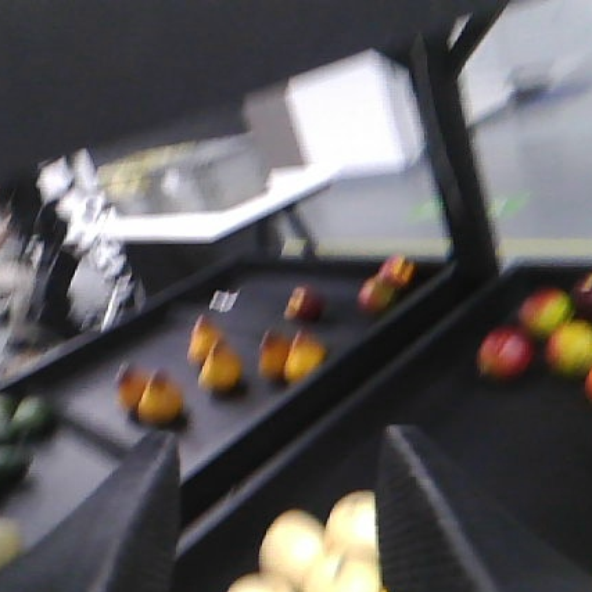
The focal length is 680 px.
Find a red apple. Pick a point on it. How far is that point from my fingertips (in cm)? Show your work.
Where the fingertips would meet: at (283, 474), depth ≈ 12.0 cm
Red apple: at (508, 350), depth ≈ 103.0 cm
Forward = object depth - fingertip depth = 103.0 - 12.0 = 91.0 cm
Right of the fingertips ≈ 33.7 cm
Down from the fingertips ≈ 3.9 cm
Straight-line distance = √(forward² + right² + down²) = √(91.0² + 33.7² + 3.9²) = 97.1 cm
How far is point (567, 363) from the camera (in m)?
0.995
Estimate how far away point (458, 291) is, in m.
1.324
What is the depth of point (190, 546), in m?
0.790
